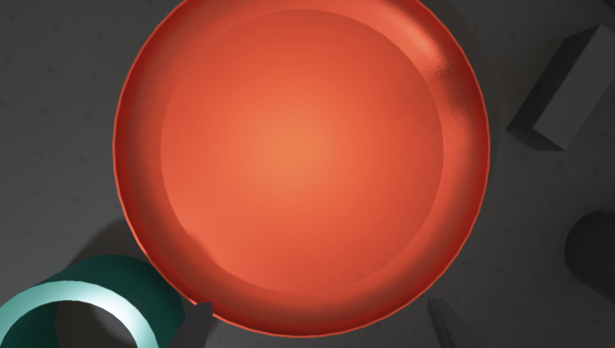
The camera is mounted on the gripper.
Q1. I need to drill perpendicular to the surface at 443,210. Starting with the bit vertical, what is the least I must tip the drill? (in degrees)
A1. 30 degrees

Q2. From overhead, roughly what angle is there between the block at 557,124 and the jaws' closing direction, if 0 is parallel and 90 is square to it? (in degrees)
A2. 57 degrees

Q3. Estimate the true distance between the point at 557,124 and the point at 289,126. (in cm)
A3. 16.7cm

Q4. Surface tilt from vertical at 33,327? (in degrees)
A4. 0 degrees

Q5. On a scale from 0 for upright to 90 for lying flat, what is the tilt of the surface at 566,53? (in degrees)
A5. 0 degrees

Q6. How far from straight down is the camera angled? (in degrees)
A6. 5 degrees

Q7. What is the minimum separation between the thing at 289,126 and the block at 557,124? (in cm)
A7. 2.6cm

